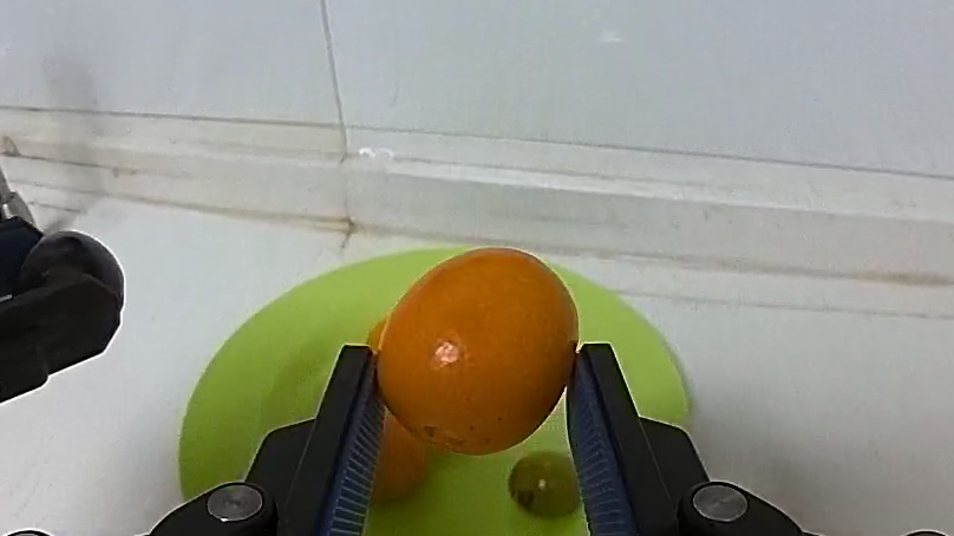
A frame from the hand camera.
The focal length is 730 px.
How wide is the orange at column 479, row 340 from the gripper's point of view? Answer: 3.3 centimeters
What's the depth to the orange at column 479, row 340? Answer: 10.5 centimeters
